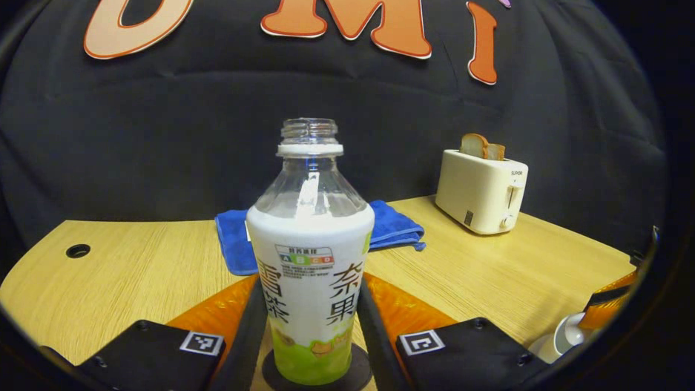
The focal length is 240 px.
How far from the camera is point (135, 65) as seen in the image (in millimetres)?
218

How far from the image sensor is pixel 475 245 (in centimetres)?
40.2

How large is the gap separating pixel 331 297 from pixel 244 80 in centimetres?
39.9

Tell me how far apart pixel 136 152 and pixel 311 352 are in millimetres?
443

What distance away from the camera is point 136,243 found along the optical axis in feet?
0.94

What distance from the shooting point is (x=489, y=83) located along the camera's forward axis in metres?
0.57

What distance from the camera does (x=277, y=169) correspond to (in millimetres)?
442

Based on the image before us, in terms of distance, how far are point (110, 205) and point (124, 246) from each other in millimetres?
129

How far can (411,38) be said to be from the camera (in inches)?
16.14

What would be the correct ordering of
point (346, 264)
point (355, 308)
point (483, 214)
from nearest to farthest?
1. point (346, 264)
2. point (355, 308)
3. point (483, 214)

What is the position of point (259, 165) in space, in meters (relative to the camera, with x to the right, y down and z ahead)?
(-0.166, -0.064, 0.422)

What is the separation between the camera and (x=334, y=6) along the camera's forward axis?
1.045 ft

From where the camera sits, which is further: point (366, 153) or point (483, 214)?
point (366, 153)

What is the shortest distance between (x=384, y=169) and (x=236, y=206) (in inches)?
13.28

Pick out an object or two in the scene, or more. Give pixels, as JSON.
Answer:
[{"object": "white teacup", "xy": [558, 346]}, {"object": "clear water bottle", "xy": [310, 274]}]

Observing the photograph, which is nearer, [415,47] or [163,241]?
[163,241]

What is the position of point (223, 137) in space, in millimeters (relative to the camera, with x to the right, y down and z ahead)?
(-217, -115, 366)

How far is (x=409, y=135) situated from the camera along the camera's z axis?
0.53 meters
